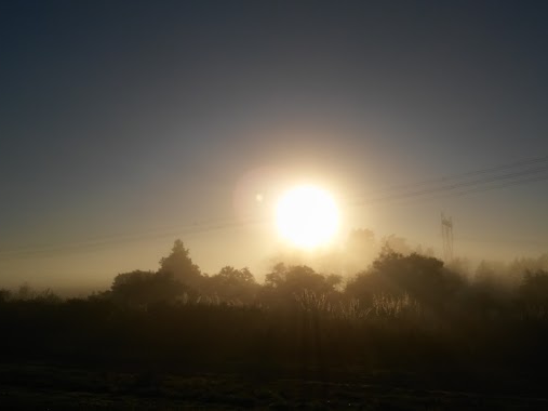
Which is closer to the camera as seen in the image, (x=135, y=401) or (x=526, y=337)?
(x=135, y=401)

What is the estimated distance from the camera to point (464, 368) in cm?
1999

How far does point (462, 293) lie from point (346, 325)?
45469 millimetres

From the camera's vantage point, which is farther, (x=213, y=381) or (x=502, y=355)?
(x=502, y=355)

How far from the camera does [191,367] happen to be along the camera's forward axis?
69.3 ft

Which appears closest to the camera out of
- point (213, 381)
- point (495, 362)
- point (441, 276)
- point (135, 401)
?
point (135, 401)

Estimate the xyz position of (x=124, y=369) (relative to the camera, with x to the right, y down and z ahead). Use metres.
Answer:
(-5.97, 6.57, 20.65)

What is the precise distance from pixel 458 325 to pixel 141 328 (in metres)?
17.3

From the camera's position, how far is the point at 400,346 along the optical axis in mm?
23384

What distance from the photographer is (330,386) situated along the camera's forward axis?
1660 centimetres

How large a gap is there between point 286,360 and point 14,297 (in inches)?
1190

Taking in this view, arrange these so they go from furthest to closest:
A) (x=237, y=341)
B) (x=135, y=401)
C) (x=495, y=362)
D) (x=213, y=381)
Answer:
(x=237, y=341), (x=495, y=362), (x=213, y=381), (x=135, y=401)

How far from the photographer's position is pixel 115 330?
96.2ft

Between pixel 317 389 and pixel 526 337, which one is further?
pixel 526 337

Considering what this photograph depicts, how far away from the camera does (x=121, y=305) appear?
115 ft

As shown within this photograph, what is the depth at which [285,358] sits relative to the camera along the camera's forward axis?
22774 millimetres

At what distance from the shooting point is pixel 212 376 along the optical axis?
18.9 metres

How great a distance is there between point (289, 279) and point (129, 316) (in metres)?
47.5

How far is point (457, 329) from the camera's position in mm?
25455

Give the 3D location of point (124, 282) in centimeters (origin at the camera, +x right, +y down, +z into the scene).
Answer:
(-2054, 1068, 7099)

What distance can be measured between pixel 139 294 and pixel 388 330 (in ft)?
162

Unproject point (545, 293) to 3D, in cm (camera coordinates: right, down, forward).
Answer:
(2992, 974, 5628)

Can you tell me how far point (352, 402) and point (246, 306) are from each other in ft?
59.8
